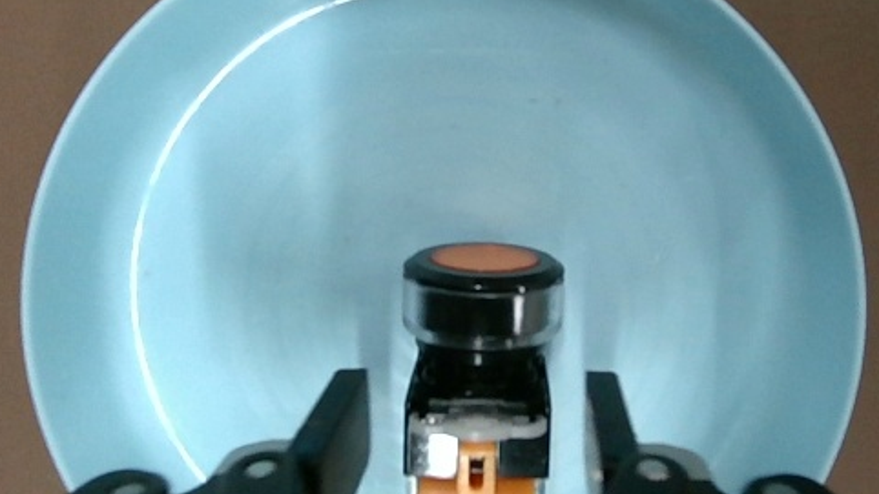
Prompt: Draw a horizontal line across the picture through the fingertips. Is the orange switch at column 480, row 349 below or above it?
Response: above

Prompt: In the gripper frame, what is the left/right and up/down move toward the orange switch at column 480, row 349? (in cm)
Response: right 0.3 cm and up 2.9 cm

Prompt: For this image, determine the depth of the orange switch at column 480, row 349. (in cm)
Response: 13.7 cm

